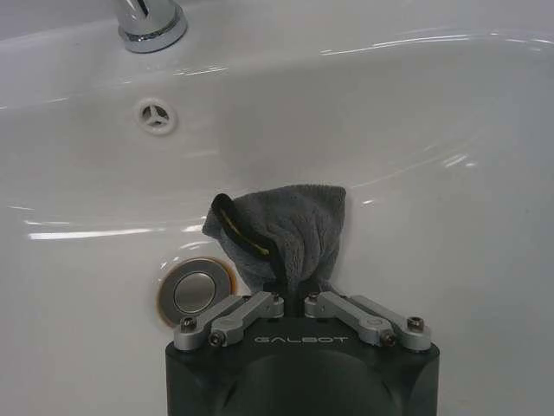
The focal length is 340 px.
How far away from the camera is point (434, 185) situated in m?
0.236

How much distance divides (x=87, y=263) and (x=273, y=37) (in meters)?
0.229

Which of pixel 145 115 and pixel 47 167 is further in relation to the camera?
pixel 47 167

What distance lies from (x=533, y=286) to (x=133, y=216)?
0.959 ft

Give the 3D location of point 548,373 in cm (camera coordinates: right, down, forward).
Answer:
(15.9, 9.4, 19.1)

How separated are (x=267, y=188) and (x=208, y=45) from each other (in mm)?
111

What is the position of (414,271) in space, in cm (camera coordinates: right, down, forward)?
(9.7, 4.2, 23.0)

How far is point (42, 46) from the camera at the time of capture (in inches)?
10.43

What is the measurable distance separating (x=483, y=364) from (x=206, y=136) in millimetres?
234

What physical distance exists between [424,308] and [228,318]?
0.506 ft

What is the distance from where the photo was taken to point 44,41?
10.54 inches

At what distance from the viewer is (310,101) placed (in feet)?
0.739

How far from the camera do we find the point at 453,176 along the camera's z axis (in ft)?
0.774

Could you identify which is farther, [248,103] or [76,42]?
[76,42]

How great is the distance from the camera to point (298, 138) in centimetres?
24.2

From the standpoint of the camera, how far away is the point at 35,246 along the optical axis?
0.276 meters

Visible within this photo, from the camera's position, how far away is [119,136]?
0.243m

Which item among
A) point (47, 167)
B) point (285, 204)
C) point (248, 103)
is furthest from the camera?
point (47, 167)

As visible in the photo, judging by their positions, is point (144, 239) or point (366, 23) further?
point (144, 239)

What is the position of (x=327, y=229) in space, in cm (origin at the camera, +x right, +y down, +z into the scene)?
(3.3, 1.1, 20.2)

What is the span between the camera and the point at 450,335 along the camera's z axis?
213 millimetres

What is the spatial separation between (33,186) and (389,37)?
0.287 m

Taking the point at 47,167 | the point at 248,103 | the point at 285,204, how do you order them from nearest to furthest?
1. the point at 285,204
2. the point at 248,103
3. the point at 47,167
